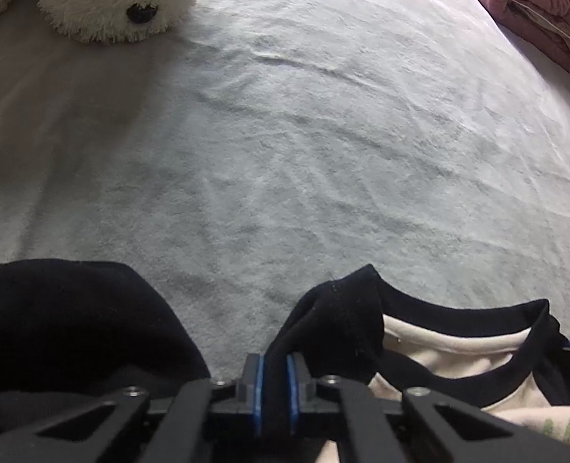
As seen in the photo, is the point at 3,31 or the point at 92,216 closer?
the point at 92,216

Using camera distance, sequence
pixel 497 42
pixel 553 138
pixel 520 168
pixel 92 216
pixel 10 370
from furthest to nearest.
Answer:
pixel 497 42, pixel 553 138, pixel 520 168, pixel 92 216, pixel 10 370

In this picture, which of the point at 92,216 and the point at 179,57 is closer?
the point at 92,216

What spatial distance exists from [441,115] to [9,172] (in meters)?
0.316

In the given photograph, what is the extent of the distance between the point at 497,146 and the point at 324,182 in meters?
0.213

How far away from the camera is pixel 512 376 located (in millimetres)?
196

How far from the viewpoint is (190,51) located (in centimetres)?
24.4

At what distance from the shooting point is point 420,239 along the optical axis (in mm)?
233

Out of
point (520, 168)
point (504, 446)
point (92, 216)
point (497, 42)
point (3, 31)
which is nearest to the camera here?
point (504, 446)

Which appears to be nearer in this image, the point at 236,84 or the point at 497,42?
the point at 236,84

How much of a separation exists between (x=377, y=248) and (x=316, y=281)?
0.047 m

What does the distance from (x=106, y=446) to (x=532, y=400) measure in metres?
0.242

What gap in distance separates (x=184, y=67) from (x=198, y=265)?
13.6 cm

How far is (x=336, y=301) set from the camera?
0.556 feet

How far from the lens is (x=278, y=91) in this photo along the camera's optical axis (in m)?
0.251

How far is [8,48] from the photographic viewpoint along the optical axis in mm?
192

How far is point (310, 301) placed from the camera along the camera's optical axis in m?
0.175

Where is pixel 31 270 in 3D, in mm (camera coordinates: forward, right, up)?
(122, -90, -12)

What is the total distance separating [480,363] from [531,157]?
0.260m

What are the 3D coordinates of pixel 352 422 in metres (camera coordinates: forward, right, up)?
(0.077, 0.015, -0.040)

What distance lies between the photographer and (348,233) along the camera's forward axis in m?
0.212

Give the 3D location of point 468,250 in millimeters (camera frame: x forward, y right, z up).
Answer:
(246, 121, -11)

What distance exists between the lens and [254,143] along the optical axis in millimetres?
220
